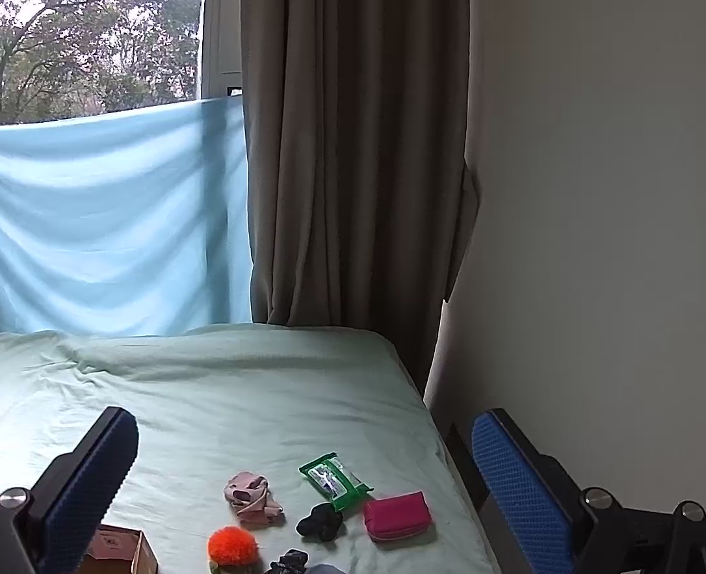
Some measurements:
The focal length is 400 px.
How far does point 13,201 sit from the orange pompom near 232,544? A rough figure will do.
1.21 m

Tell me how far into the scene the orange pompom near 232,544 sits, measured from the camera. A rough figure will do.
0.46 m

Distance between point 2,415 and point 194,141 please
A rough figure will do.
0.89 m

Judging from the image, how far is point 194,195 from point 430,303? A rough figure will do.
0.75 m

